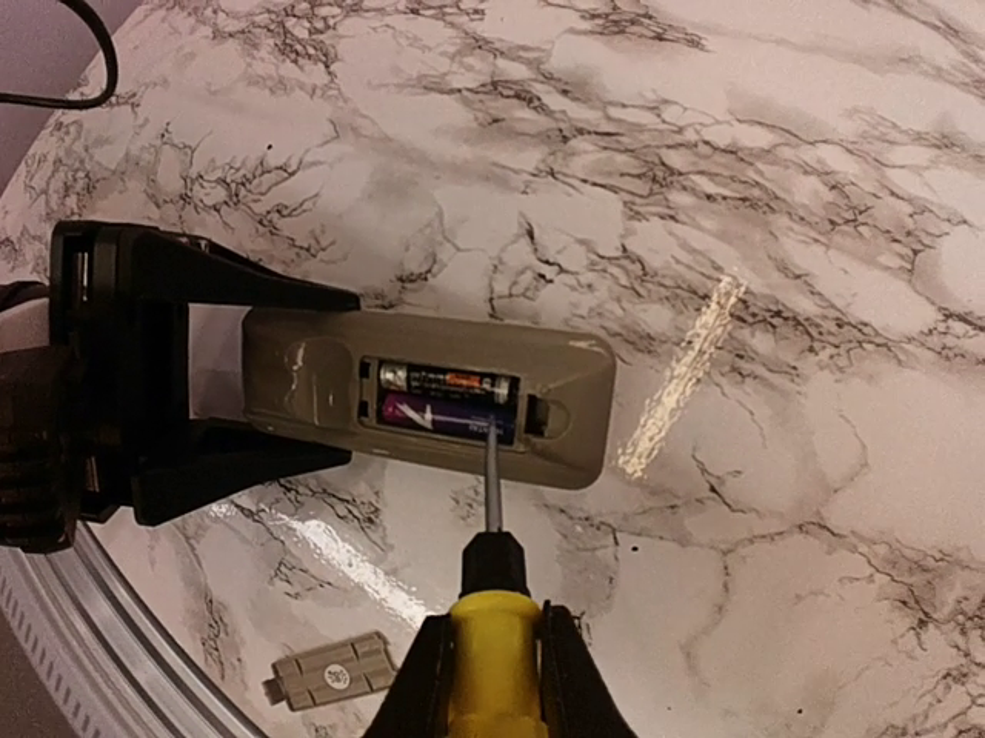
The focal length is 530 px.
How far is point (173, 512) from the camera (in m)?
0.151
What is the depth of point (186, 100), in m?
0.300
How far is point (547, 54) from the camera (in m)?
0.233
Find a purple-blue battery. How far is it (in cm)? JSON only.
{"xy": [453, 418], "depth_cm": 16.1}
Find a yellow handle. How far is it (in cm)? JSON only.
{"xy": [494, 688], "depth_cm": 7.5}
